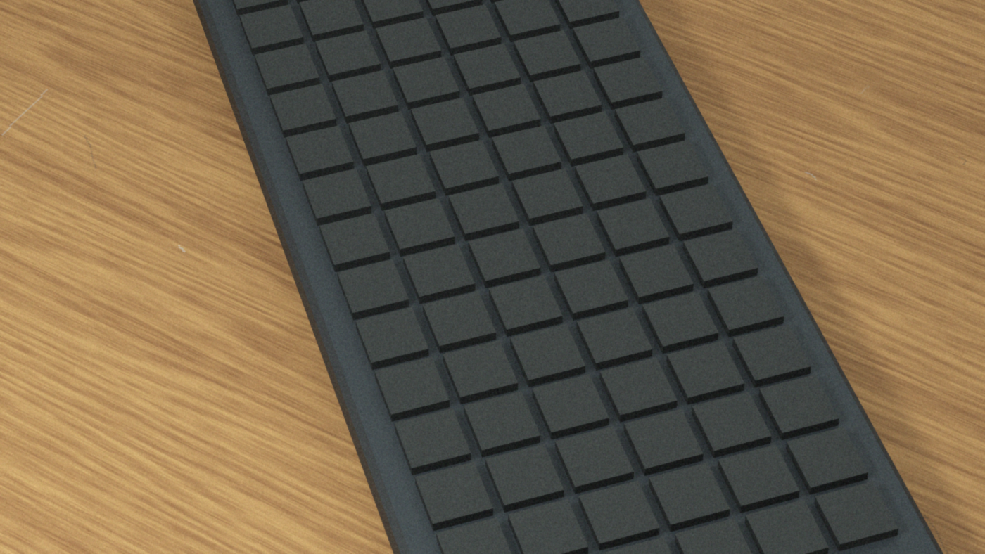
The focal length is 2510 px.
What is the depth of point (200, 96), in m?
0.768
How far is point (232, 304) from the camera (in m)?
0.709
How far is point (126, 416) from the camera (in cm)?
68.1
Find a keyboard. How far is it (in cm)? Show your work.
Pixel: (546, 286)
Edges: (325, 364), (753, 209)
Apparent span = √((753 − 325)² + (364 − 209)²) = 455 px
Physical span ≈ 13.1 cm
Depth = focal length × physical span / apparent span = 2510 × 13.1 / 455 = 72.3 cm
